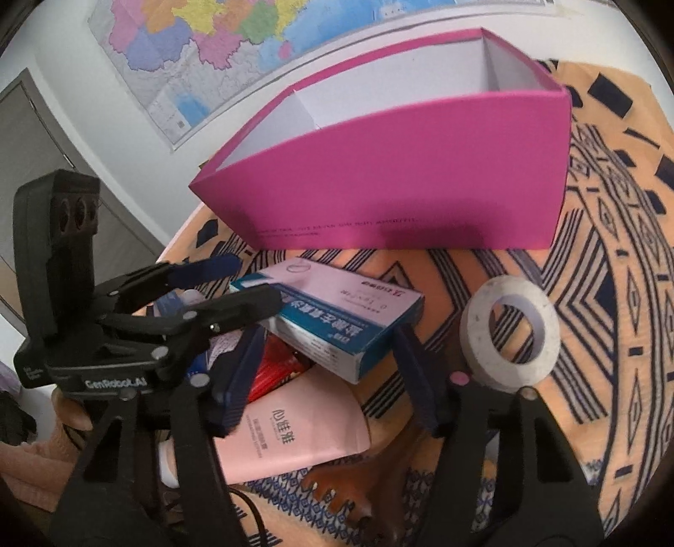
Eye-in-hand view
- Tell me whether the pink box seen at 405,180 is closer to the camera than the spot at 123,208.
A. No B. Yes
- B
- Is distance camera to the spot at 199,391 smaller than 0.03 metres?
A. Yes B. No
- B
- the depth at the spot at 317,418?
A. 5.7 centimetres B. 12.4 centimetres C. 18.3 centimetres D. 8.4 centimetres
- B
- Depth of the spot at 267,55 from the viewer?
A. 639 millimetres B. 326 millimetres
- B
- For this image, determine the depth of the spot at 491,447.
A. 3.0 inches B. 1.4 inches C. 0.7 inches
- A
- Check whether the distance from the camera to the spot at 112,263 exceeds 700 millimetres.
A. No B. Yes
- B
